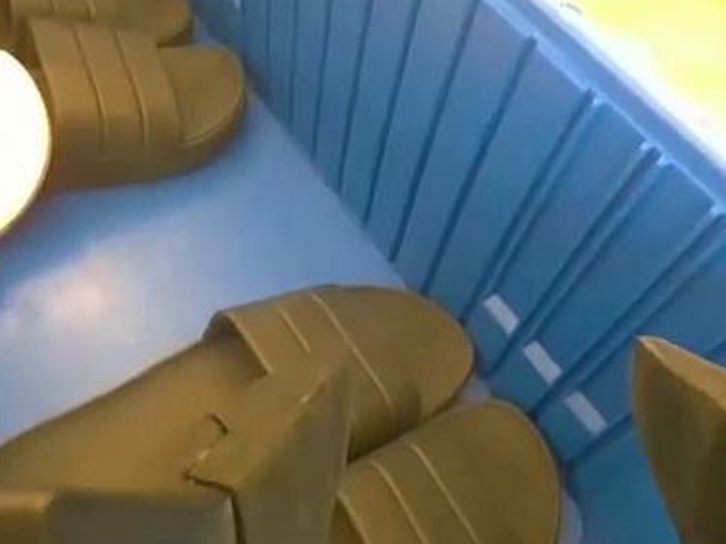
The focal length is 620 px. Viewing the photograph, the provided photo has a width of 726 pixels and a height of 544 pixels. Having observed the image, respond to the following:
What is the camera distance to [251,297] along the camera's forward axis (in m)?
0.37

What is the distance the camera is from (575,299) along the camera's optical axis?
260mm

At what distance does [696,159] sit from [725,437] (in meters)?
0.15

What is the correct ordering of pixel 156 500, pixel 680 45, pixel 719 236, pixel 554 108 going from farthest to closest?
pixel 680 45, pixel 554 108, pixel 719 236, pixel 156 500

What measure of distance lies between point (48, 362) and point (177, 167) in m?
0.14

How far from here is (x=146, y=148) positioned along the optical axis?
38.3cm

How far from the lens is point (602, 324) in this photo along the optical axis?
25.1cm

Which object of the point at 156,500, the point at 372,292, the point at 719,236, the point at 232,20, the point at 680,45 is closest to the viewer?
the point at 156,500

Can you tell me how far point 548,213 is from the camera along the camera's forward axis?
0.26 m

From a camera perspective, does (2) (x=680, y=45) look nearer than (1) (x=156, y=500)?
No

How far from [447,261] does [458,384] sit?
0.219 ft

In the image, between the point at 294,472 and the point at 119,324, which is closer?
the point at 294,472

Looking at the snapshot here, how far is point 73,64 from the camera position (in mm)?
351

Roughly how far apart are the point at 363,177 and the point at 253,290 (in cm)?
9.5

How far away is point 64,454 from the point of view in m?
0.28

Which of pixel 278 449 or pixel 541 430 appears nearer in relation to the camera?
pixel 278 449

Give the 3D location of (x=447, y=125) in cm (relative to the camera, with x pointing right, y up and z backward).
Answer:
(4.1, 7.0, -29.4)

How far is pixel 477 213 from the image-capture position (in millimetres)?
299

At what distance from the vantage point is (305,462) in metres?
0.08

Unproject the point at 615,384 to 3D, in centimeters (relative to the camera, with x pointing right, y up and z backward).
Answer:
(10.9, -4.8, -25.6)

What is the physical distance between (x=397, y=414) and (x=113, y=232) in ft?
0.69

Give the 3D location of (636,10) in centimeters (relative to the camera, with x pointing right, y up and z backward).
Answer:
(107.3, 102.7, -230.9)

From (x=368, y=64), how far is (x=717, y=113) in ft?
6.95
